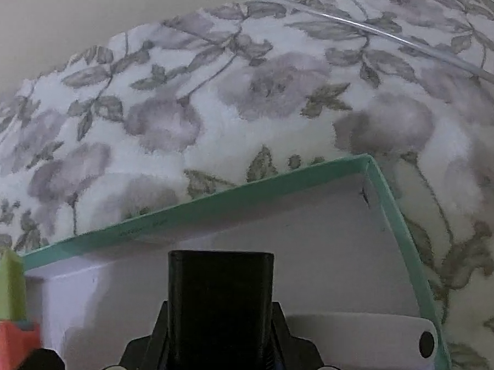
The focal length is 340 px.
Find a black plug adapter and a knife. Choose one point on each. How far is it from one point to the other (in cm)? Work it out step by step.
Black plug adapter: pixel (218, 333), depth ≈ 8.9 cm
Knife: pixel (9, 319), depth ≈ 12.5 cm
Offset across the image ≈ 9.3 cm
Depth offset = 12.5 - 8.9 = 3.6 cm
Distance = sqrt(offset across the image^2 + depth offset^2) = sqrt(9.3^2 + 3.6^2) = 10.0 cm
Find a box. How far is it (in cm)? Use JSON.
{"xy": [189, 215], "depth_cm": 16.2}
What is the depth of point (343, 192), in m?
0.163
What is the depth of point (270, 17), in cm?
24.1
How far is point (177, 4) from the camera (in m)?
0.274
